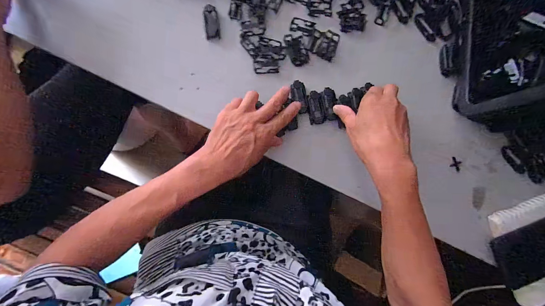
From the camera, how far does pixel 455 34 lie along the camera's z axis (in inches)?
15.21

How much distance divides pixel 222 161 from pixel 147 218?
11.2cm

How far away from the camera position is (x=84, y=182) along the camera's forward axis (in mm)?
544

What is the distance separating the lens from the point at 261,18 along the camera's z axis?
373 millimetres

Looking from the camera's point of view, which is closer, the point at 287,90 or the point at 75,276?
the point at 75,276

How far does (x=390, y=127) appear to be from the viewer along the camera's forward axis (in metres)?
0.283

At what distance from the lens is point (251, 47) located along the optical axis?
36.4 centimetres

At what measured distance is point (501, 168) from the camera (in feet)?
1.269

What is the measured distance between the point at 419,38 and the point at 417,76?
62 millimetres

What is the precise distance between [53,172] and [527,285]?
86.5 cm

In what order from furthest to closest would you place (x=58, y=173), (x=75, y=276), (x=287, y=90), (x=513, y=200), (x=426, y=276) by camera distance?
(x=58, y=173)
(x=513, y=200)
(x=287, y=90)
(x=426, y=276)
(x=75, y=276)

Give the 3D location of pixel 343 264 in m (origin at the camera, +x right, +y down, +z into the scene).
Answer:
(0.155, 0.245, 0.522)

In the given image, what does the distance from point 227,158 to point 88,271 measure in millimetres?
192

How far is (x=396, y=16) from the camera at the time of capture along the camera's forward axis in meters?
0.392

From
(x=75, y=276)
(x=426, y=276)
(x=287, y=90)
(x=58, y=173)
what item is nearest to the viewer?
(x=75, y=276)

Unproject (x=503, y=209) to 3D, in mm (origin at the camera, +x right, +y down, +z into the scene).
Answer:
(367, 89, 378)

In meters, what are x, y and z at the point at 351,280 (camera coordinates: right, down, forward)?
(0.169, 0.272, 0.508)

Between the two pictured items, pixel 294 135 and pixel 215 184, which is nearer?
pixel 215 184

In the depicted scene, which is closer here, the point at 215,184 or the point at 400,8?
the point at 215,184

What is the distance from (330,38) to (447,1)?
208mm

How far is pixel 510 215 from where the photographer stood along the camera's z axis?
0.372 metres

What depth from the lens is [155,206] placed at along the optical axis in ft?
0.929
